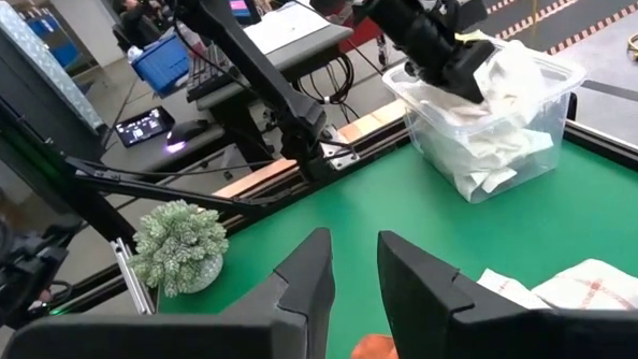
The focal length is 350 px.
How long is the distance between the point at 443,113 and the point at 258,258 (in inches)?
15.09

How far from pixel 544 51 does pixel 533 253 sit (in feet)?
8.952

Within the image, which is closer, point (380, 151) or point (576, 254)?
point (576, 254)

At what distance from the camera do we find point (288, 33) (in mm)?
1079

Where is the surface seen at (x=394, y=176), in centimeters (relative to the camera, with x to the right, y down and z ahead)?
(14.1, -0.5, 64.4)

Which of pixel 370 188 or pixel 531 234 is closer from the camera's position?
pixel 531 234

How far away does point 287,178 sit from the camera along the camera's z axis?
2.431ft

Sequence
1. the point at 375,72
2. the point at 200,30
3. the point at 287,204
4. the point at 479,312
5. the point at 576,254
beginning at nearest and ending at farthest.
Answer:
1. the point at 479,312
2. the point at 576,254
3. the point at 200,30
4. the point at 287,204
5. the point at 375,72

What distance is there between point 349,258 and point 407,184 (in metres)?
0.179

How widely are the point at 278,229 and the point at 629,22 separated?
311.3cm

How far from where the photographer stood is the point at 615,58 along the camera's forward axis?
85.10 inches

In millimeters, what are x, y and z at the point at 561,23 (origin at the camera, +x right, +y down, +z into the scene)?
(1945, -1256, 2751)

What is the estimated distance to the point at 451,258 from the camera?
46.5 centimetres

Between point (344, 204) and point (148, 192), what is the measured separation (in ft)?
1.112

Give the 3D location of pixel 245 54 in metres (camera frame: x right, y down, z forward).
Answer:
(-0.118, -0.200, 0.555)

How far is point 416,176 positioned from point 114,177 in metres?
0.515

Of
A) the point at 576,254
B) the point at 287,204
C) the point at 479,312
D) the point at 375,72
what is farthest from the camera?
the point at 375,72

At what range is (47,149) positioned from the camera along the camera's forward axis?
49.7 centimetres

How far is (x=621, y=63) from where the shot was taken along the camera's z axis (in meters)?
2.099

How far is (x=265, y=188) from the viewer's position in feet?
2.440

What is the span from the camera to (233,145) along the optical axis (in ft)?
3.435

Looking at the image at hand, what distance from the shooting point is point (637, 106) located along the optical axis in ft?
5.845

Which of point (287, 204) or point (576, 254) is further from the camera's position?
point (287, 204)
